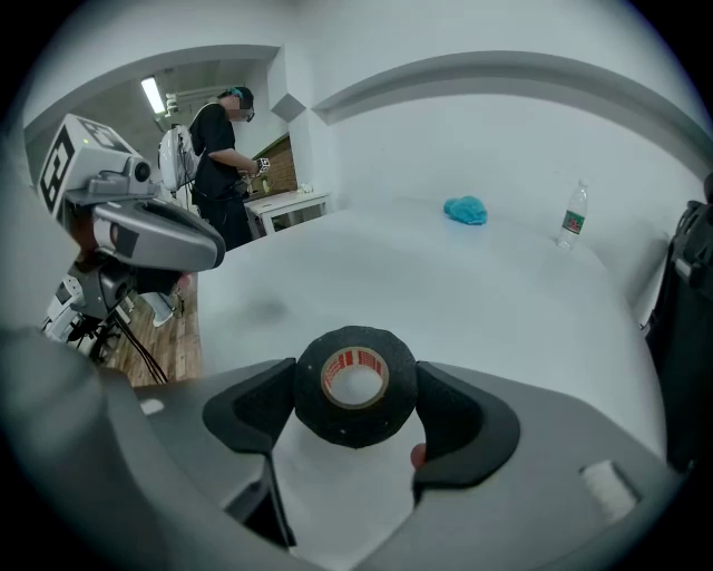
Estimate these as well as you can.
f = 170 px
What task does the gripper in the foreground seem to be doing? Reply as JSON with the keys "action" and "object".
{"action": "holding", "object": "roll of black tape"}
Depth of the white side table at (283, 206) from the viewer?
39.9 inches
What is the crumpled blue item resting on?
The large white table
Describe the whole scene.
A gripper with black fingertips holds a roll of black tape over a large white table in a white-walled room. A crumpled blue item and a clear bottle sit farther back, and another grey gripper device is visible on the left. In the background, a person in dark clothes with a white backpack stands near a smaller white table.
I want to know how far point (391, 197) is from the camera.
42.0 inches
